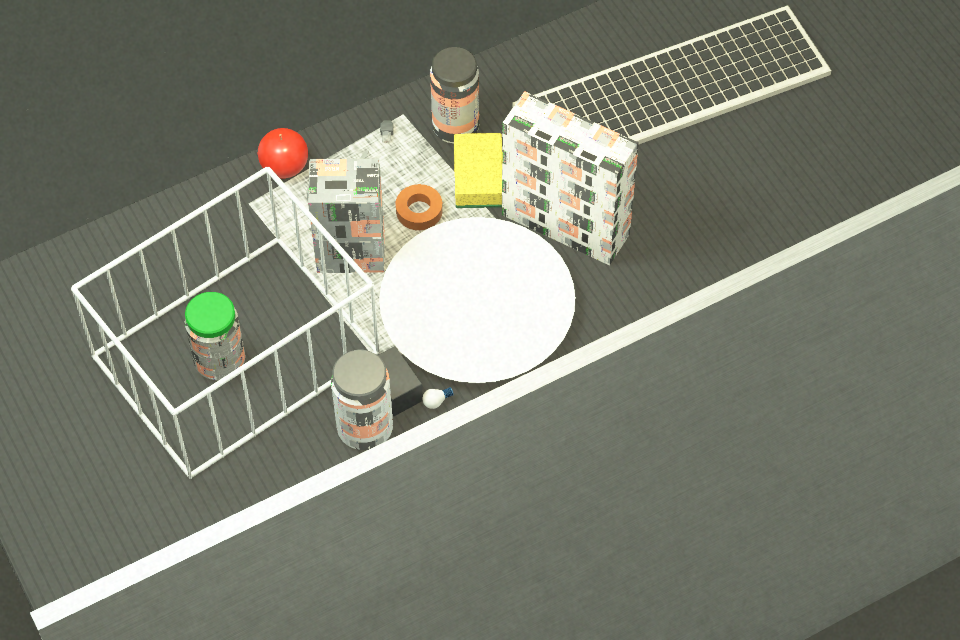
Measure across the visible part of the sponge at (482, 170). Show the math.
True size ≈ 6.2 cm
Opposite edges: (455, 170), (501, 170)
Size in the image = 501 - 455 = 46 px
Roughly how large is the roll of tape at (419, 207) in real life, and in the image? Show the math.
True size ≈ 6.1 cm
Opposite edges: (396, 207), (441, 207)
Size in the image = 441 - 396 = 45 px
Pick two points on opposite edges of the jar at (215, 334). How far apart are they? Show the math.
True size ≈ 6.5 cm
Opposite edges: (189, 341), (240, 329)
Size in the image = sqrt((240 - 189)^2 + (341 - 329)^2) = 52 px
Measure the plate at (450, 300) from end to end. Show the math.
True size ≈ 25.4 cm
Opposite edges: (380, 300), (574, 300)
Size in the image = 574 - 380 = 194 px
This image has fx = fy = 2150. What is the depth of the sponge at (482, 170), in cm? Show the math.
Distance = focal length * true size / size in the image = 2150 * 6.2 / 46 = 289.8 cm
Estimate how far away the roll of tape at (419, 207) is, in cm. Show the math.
Distance = focal length * true size / size in the image = 2150 * 6.1 / 45 = 291.4 cm
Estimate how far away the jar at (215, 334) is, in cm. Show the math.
Distance = focal length * true size / size in the image = 2150 * 6.5 / 52 = 268.8 cm
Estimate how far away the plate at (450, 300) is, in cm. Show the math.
Distance = focal length * true size / size in the image = 2150 * 25.4 / 194 = 281.5 cm
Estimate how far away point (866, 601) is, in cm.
324.0
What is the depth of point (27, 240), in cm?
361.9
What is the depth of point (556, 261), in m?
2.85
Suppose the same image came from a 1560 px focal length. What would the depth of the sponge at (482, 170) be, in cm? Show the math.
Distance = focal length * true size / size in the image = 1560 * 6.2 / 46 = 210.3 cm
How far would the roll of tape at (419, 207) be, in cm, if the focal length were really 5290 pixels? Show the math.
Distance = focal length * true size / size in the image = 5290 * 6.1 / 45 = 717.1 cm
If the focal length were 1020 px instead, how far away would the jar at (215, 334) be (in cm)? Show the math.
Distance = focal length * true size / size in the image = 1020 * 6.5 / 52 = 127.5 cm
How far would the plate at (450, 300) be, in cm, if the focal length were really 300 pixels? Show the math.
Distance = focal length * true size / size in the image = 300 * 25.4 / 194 = 39.3 cm
